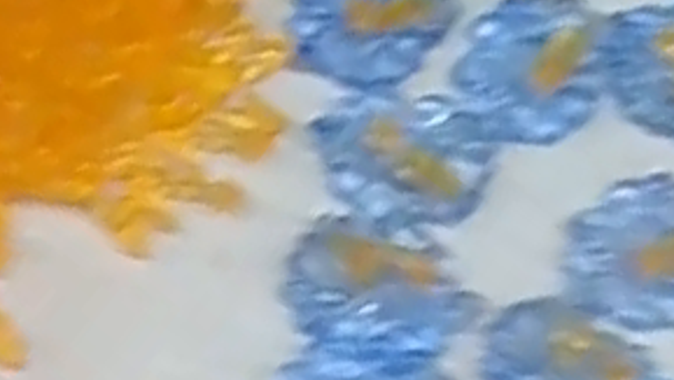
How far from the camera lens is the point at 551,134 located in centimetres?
29.4

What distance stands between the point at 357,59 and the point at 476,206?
0.042 meters

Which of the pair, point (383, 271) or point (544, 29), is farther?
point (544, 29)

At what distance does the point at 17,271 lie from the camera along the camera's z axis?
269mm

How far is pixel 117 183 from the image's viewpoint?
0.275 metres

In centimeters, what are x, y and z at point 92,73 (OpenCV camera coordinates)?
(-5.1, -2.5, 27.7)

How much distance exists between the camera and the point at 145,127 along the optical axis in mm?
279

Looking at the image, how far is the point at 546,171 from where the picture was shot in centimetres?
29.1

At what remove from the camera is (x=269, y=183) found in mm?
282

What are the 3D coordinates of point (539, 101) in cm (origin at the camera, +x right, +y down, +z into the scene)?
(4.3, -1.9, 29.4)

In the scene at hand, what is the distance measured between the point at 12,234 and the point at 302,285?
0.199ft

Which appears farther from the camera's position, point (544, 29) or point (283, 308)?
point (544, 29)

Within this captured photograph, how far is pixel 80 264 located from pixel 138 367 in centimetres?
2.5

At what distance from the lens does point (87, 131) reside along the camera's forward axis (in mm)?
275

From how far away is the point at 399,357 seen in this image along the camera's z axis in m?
0.269

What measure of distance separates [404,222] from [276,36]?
0.167ft

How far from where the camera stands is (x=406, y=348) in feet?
0.884

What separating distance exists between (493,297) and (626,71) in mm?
62

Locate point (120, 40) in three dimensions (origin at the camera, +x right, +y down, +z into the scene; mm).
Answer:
(-46, -32, 280)
